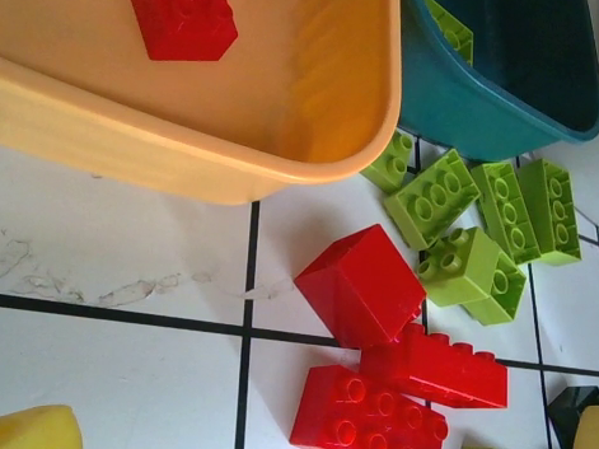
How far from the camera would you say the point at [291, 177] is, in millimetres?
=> 147 millimetres
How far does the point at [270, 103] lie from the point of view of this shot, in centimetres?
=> 23.1 centimetres
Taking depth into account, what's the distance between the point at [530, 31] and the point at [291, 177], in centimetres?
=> 27.9 centimetres
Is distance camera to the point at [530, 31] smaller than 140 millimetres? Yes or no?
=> No
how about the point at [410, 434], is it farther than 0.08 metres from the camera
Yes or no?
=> Yes
